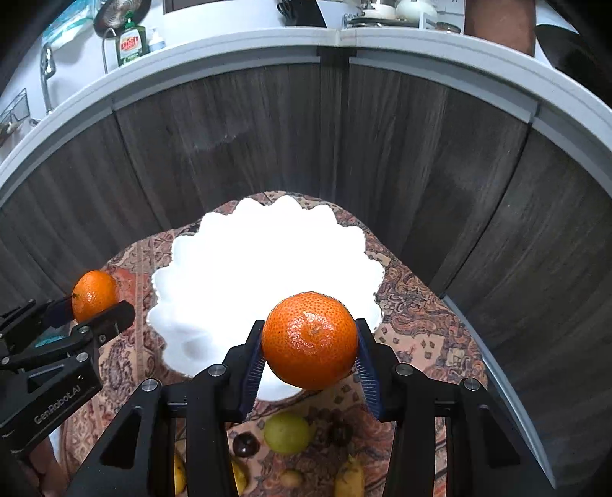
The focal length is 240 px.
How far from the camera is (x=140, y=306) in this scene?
12.00 inches

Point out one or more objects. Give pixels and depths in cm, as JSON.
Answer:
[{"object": "white bowl", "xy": [214, 244], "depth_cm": 33.6}, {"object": "dark plum", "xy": [245, 443], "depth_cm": 18.4}, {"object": "patterned cloth", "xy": [413, 317], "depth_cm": 29.2}]

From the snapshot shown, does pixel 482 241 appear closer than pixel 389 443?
No

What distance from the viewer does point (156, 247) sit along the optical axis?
386 mm

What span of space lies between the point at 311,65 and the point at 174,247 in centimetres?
41.8

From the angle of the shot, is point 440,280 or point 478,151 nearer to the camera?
point 478,151

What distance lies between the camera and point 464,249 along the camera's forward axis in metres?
0.29

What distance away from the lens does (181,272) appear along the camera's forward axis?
29.8 centimetres

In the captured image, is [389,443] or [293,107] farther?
[293,107]

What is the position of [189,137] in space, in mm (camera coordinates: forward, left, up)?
(356, 223, 235)

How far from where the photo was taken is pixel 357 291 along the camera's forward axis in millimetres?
280

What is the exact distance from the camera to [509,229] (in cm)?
21.3

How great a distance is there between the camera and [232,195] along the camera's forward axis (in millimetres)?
494

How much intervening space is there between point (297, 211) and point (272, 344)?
0.27 m

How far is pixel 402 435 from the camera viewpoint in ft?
0.15

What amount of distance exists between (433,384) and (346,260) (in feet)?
0.80

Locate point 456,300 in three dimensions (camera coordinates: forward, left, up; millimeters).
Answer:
(345, -251, -64)

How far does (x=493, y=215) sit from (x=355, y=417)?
29.6 cm
